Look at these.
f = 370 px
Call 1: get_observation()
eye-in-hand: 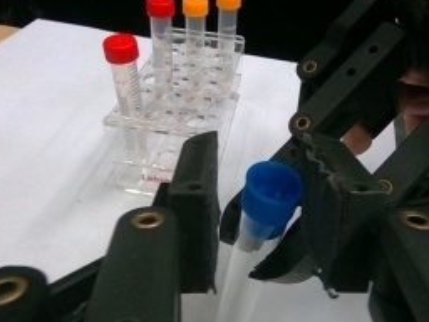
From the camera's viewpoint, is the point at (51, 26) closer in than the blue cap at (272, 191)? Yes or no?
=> no
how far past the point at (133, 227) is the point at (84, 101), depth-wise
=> 12.7 inches
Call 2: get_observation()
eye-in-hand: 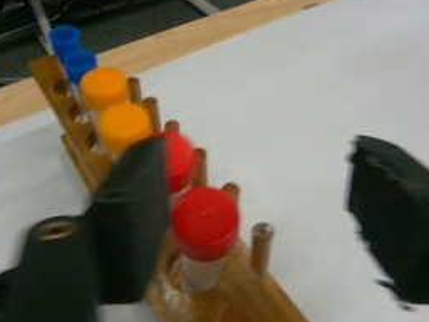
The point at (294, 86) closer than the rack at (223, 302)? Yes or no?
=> no
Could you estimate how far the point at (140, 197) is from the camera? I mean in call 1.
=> 11.8 inches
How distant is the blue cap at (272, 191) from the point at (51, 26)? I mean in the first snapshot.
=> 20.8 inches
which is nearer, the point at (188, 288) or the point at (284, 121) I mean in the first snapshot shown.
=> the point at (188, 288)
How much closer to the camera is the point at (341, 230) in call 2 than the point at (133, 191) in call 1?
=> 1.9 inches
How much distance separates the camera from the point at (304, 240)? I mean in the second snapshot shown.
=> 9.9 inches
